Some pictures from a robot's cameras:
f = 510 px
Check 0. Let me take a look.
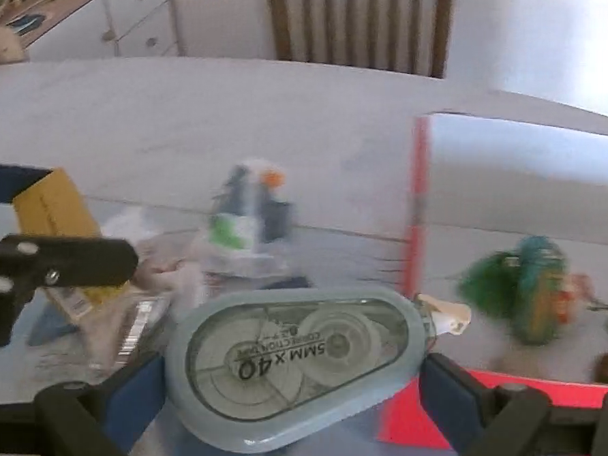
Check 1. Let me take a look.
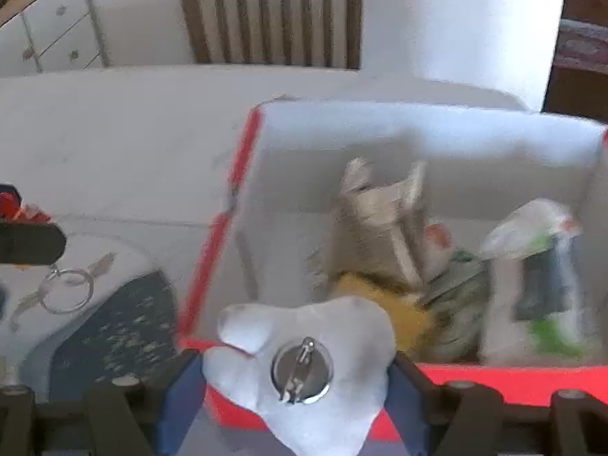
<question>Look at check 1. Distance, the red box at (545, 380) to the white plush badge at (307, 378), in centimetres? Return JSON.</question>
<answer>{"answer_cm": 15}</answer>
